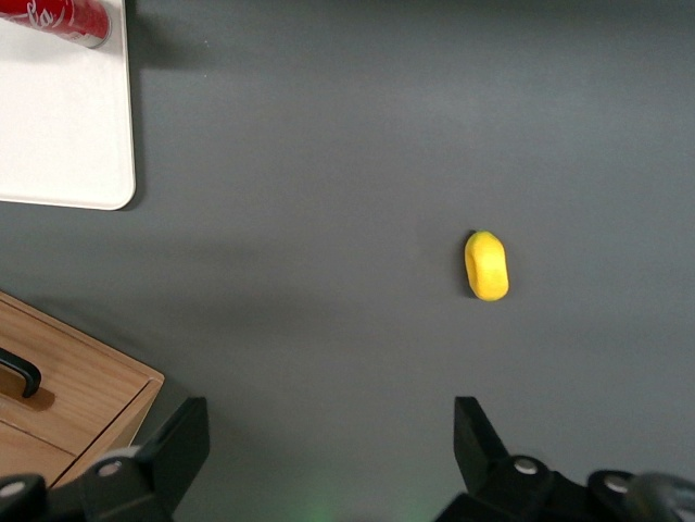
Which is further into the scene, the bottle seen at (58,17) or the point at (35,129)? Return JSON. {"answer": "point at (35,129)"}
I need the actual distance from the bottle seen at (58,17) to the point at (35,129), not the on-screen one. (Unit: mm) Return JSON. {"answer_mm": 156}
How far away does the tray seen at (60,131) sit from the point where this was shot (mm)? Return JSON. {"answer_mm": 485}
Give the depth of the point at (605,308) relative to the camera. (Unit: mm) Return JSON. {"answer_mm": 544}
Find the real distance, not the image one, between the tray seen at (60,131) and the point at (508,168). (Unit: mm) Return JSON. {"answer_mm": 529}
